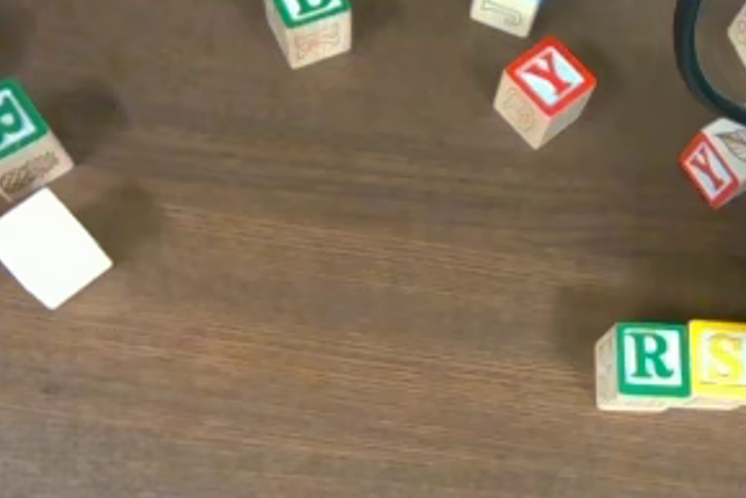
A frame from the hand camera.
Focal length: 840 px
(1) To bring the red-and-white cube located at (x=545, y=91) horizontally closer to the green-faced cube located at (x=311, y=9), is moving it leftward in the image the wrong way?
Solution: no
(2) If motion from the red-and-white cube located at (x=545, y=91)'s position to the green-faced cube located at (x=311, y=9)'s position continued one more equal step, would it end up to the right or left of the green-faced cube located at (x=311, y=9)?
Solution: left
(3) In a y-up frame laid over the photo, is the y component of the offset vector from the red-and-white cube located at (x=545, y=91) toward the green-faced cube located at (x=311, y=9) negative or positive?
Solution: positive
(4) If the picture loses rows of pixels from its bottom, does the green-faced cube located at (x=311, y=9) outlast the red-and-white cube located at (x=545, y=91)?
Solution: yes
